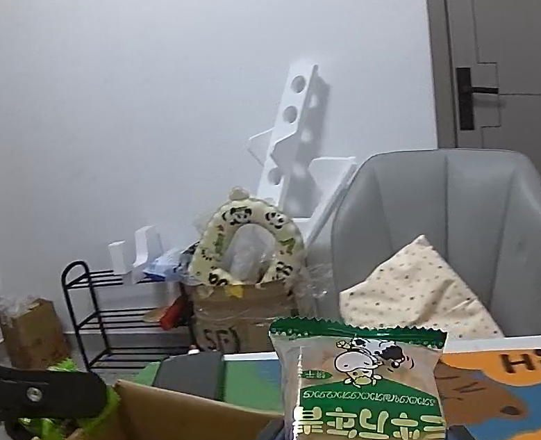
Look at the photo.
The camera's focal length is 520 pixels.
Of the point at 298,274 and the point at 150,187, the one nearer the lens is the point at 298,274.
The estimated depth of the point at 123,253 from the camera is 203 cm.
In the real scene, the point at 298,274 and the point at 150,187 are separated by 83 cm, point to point.
